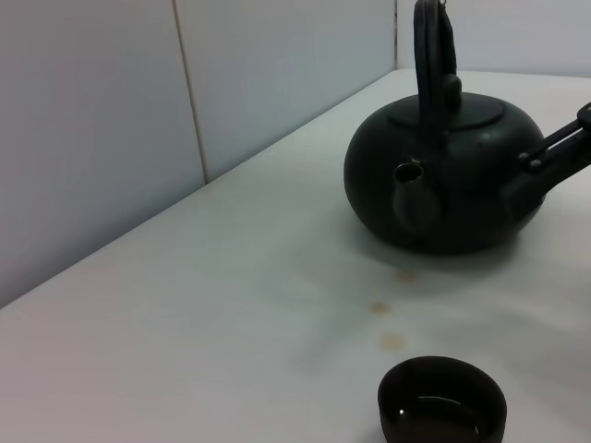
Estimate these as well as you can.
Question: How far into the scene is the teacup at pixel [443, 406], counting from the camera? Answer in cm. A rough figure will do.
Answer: It's about 26 centimetres away.

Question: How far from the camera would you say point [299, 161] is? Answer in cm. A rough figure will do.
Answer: I'd say 53 centimetres.

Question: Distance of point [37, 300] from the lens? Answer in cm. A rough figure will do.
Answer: 37 centimetres, roughly.

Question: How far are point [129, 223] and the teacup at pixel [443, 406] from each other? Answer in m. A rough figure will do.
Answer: Approximately 0.29 metres.

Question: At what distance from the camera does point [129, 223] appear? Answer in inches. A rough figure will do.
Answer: Somewhere near 18 inches.

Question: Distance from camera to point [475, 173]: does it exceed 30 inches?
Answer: No

